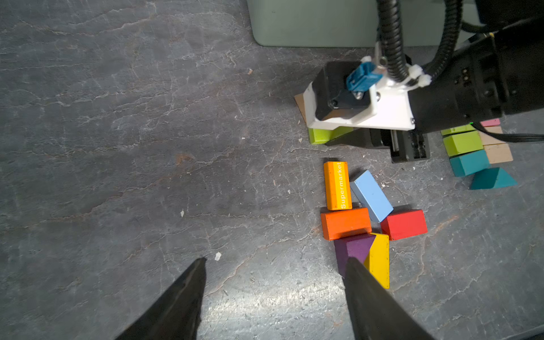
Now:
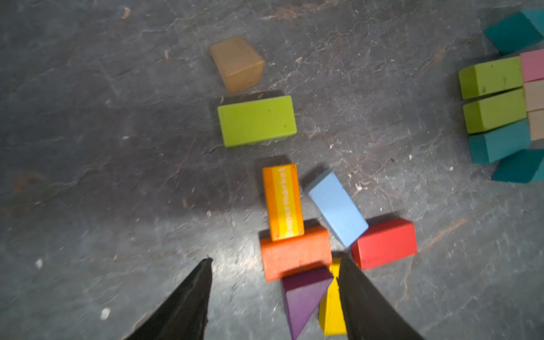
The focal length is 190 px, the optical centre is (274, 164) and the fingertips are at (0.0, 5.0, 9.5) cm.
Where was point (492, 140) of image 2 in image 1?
[464, 160]
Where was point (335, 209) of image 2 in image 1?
[371, 194]
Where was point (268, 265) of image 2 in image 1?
[329, 228]
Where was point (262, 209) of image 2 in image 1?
[322, 192]
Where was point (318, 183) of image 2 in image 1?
[358, 176]
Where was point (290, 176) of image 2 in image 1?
[343, 168]
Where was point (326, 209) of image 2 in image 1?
[366, 193]
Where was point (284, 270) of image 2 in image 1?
[340, 233]
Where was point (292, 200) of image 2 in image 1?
[344, 184]
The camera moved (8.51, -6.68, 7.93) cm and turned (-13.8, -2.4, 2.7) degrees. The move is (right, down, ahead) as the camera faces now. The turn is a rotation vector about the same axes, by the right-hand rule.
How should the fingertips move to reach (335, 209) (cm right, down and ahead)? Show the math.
Match in image 1: (371, 194)
Lens distortion: small
With the camera's turn undone = (371, 194) rotated by (13.8, 2.4, -2.7) degrees = (381, 143)
Parallax in y = 143 - 209 = -66 px
Pixels from centre = 143 - 164 = -21 px
Depth = (focal length * move down - pixels from centre * move ahead) / parallax = (190 * (-6.68) - (-21) * 7.93) / (-66) = (-1269.2 - (-166.53)) / (-66) = -1102.67 / (-66) = 16.7 cm
Right of the camera ≈ 5.4 cm
Down from the camera ≈ 3.7 cm
From the fingertips = (right, down, depth) - fingertips = (5.4, 3.7, 16.7) - (0.0, 5.0, 9.5) = (5.4, -1.3, 7.2) cm
Between the fingers? no
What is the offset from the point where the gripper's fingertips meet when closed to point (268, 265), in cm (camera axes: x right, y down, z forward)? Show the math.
Match in image 1: (329, 228)
Lens distortion: small
With the camera's turn undone = (329, 228) rotated by (13.8, 2.4, -2.7) degrees = (337, 178)
Parallax in y = 178 - 265 = -87 px
Pixels from centre = 178 - 164 = 14 px
Depth = (focal length * move down - pixels from centre * move ahead) / parallax = (190 * (-6.68) - 14 * 7.93) / (-87) = (-1269.2 - 111.02) / (-87) = -1380.22 / (-87) = 15.9 cm
Right of the camera ≈ -0.5 cm
Down from the camera ≈ 7.9 cm
From the fingertips = (right, down, depth) - fingertips = (-0.5, 7.9, 15.9) - (0.0, 5.0, 9.5) = (-0.5, 2.9, 6.4) cm
Between the fingers? no
